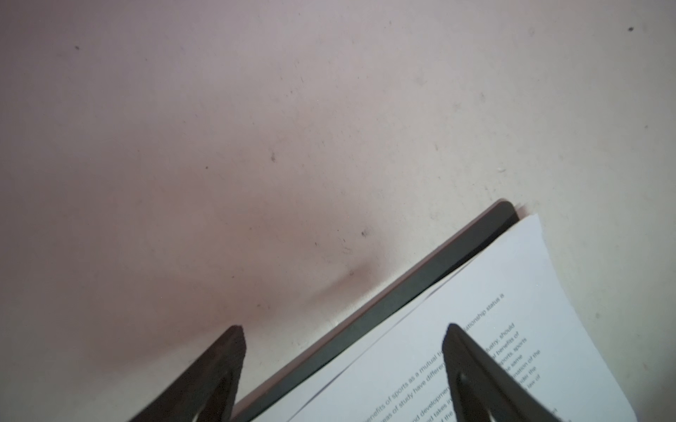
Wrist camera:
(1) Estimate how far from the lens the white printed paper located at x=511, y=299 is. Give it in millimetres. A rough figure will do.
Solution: ~139 mm.
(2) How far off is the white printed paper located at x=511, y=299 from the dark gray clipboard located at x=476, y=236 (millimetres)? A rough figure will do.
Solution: ~43 mm.
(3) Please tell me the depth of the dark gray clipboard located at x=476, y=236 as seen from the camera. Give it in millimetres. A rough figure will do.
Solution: ~133 mm.
